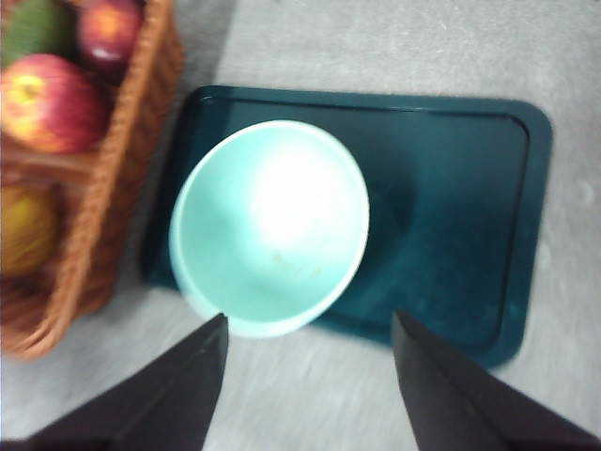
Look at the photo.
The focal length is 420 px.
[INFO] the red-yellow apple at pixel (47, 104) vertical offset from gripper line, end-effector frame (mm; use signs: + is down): -42
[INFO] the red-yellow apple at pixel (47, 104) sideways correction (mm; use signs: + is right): -183
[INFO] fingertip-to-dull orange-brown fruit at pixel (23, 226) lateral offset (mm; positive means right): -208
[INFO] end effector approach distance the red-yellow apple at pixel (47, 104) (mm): 204
